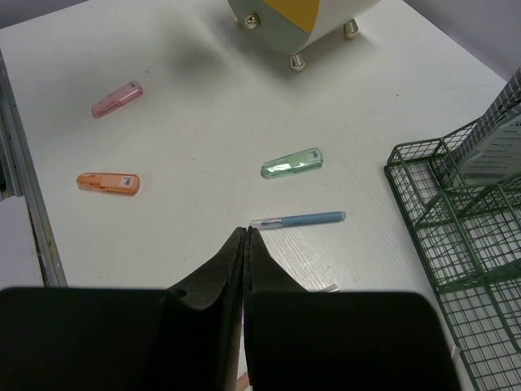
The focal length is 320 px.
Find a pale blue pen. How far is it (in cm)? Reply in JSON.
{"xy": [330, 216], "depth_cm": 40.1}
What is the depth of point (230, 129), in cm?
47.3
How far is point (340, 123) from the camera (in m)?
0.473
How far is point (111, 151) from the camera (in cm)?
46.2
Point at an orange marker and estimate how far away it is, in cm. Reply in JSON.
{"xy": [124, 183], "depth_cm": 42.2}
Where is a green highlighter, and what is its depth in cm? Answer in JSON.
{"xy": [310, 159], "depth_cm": 43.3}
